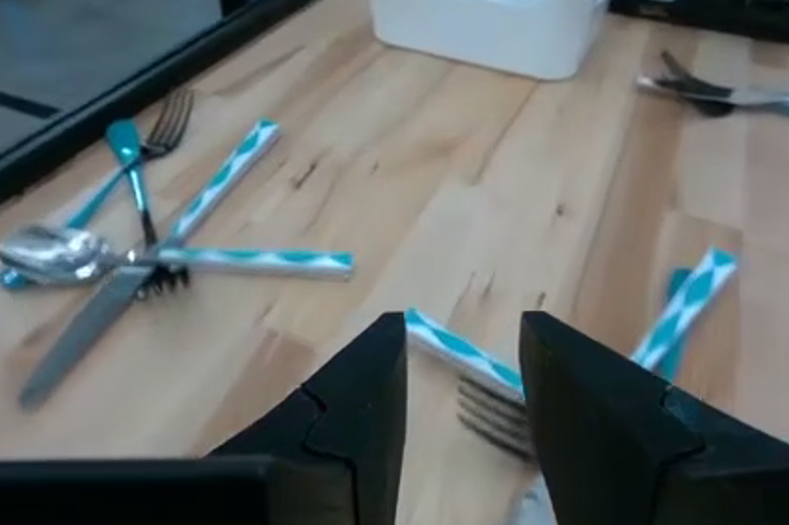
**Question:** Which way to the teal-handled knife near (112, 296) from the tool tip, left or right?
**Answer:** left

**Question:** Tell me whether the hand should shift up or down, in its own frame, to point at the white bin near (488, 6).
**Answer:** up

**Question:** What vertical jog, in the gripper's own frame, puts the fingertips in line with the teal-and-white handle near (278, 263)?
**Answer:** down by 6.4 cm

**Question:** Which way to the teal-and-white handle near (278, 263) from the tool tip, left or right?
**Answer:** left

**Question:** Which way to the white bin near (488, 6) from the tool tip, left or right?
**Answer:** right

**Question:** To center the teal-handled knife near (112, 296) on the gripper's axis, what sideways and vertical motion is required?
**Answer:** left by 15.8 cm and down by 7.4 cm

